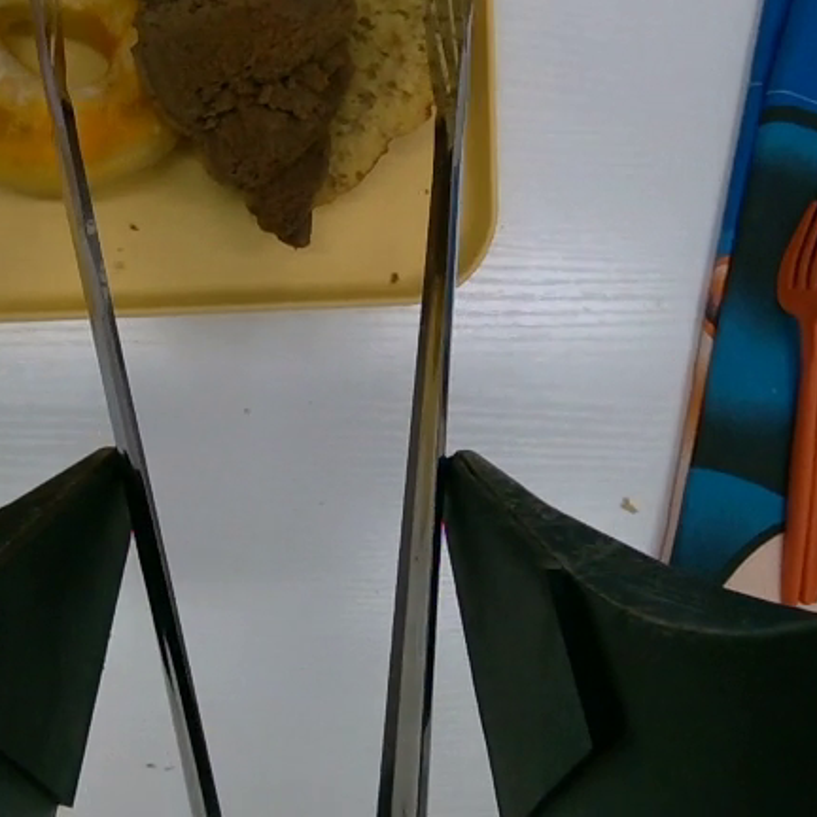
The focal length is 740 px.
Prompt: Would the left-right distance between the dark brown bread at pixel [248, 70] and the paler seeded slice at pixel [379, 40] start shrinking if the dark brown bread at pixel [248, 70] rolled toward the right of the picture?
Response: yes

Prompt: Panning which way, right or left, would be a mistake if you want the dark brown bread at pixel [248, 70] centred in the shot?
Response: right

